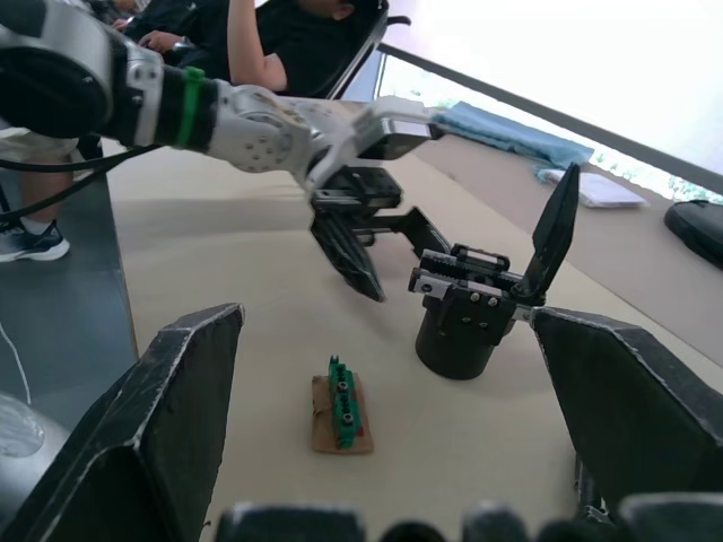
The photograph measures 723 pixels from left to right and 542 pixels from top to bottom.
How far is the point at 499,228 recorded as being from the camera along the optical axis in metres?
0.48

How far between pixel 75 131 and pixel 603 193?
61.6cm

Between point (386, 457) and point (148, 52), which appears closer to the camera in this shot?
point (386, 457)

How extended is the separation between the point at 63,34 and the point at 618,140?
96.3cm

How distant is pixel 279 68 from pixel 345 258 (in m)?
1.03

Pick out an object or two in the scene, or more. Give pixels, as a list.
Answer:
- seated person (284, 46)

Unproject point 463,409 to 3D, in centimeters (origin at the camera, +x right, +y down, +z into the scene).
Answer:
(5.6, 7.7, 25.0)

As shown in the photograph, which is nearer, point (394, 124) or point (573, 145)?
point (394, 124)

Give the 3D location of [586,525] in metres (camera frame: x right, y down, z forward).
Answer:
(0.026, 0.029, 0.051)

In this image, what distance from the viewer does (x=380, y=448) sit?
21.7 cm

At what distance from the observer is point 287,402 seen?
23.1 cm

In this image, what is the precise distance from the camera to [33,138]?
274mm

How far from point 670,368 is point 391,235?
0.35 metres

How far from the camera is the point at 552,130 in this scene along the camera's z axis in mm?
1031

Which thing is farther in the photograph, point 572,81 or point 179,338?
point 572,81

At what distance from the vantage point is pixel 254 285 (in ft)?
1.02

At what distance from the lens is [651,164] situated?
85.6 centimetres

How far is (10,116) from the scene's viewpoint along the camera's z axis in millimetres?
256
